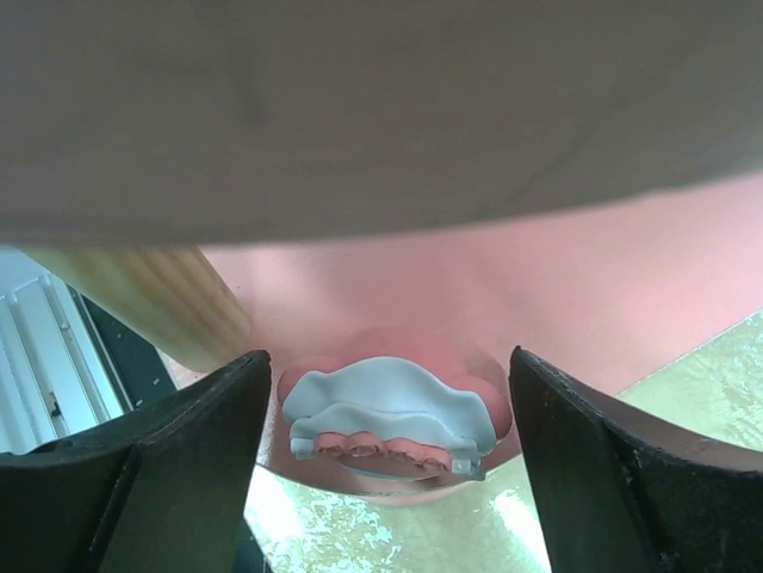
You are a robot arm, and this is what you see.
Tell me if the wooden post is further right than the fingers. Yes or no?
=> No
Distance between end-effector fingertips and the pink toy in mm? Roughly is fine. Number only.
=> 40
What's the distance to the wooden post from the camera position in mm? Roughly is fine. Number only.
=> 120
